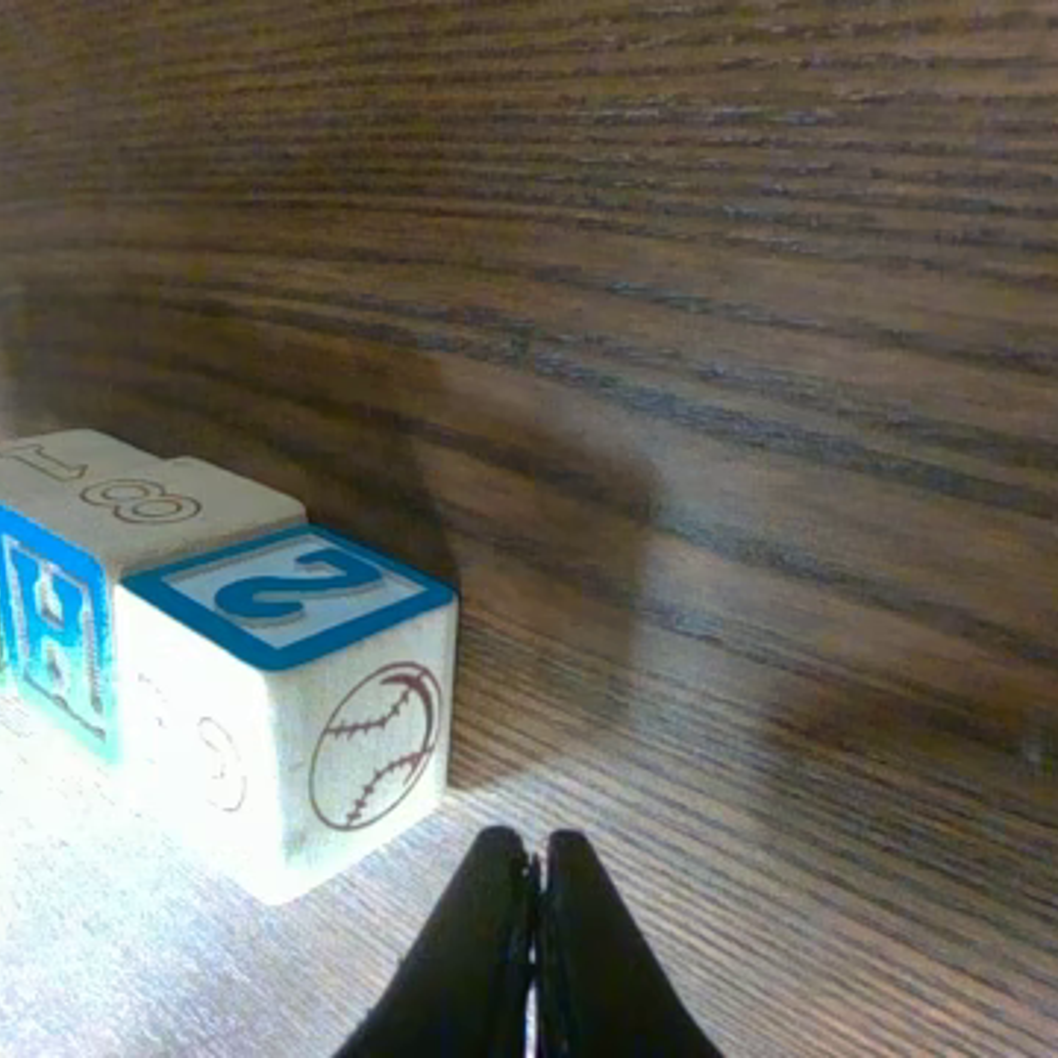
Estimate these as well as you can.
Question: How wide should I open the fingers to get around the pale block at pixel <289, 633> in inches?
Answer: about 1.5 inches

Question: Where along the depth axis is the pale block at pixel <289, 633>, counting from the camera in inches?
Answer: about 4.0 inches

